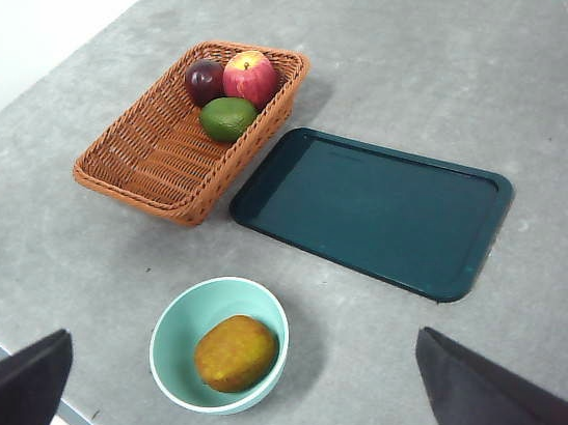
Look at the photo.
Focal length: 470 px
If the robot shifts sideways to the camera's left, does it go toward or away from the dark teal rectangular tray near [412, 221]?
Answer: away from
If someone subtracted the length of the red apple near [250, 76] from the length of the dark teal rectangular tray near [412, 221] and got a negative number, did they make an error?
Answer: yes
